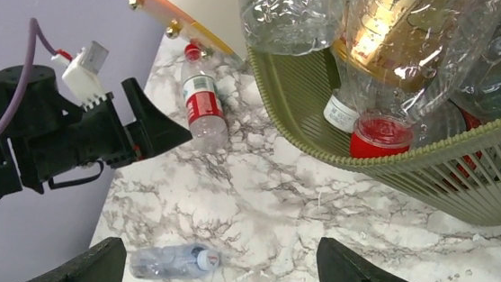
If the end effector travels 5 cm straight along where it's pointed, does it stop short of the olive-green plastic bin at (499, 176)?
Yes
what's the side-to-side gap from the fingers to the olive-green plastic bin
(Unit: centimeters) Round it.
Right by 16 cm
